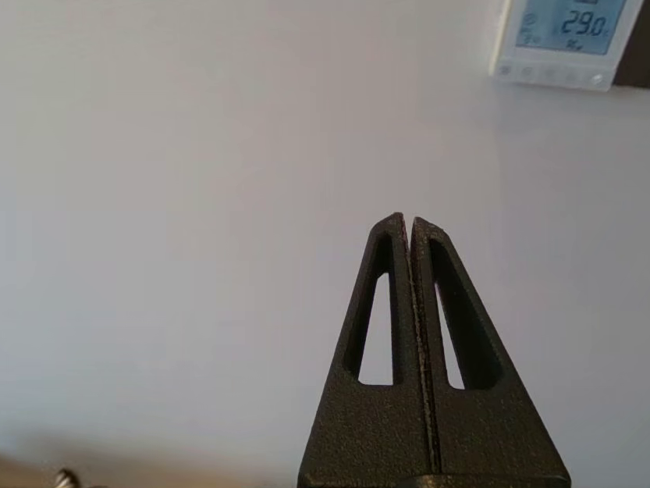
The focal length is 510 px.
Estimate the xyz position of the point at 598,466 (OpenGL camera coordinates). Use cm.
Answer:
(37.2, -30.3, -65.4)

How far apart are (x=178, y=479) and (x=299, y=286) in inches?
16.02

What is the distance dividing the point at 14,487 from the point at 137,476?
187 millimetres

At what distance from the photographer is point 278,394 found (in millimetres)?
587

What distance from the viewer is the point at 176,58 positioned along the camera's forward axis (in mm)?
363

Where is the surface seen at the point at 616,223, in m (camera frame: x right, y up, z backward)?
(0.255, 0.018, -0.422)

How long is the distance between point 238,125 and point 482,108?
0.605 feet

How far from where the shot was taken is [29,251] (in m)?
0.479

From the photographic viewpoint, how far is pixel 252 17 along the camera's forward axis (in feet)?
1.125

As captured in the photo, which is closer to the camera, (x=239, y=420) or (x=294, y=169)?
(x=294, y=169)

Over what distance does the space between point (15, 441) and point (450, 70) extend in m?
0.689

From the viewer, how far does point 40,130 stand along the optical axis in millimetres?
403

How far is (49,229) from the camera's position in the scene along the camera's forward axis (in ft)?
1.515

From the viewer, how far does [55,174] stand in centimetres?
42.7

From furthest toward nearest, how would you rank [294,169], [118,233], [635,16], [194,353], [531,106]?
[194,353] → [118,233] → [294,169] → [531,106] → [635,16]

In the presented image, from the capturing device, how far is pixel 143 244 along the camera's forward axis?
46.5 cm

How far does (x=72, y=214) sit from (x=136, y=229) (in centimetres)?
5.3

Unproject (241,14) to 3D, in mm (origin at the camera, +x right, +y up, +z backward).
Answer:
(-55, 152, -342)

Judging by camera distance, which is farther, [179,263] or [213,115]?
[179,263]

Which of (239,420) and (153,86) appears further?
(239,420)

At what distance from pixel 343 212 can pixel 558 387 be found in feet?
1.113

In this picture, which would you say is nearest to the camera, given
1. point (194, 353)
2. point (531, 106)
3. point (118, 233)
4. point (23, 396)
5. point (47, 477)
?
point (531, 106)

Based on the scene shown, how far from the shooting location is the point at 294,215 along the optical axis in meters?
0.437
